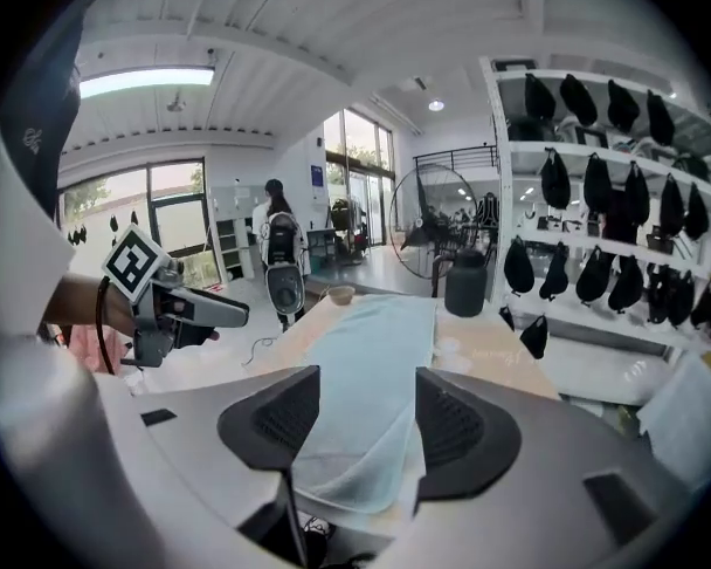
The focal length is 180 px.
Which has the lower depth value, pixel (356, 242) or pixel (290, 124)? pixel (290, 124)
nearer the camera? pixel (517, 271) or pixel (356, 232) pixel (517, 271)
Length of the straight line joining pixel (290, 124) and pixel (356, 232)? 268 cm
What's the z-distance of pixel (436, 156) from the camera? 525 cm
Which is nearer to the camera, would you say: pixel (359, 420) or pixel (367, 273)? pixel (359, 420)
How far off is pixel (367, 273) from pixel (517, 271)? 234 cm
Quick check: how far is pixel (356, 242) from pixel (436, 156)? 482 cm
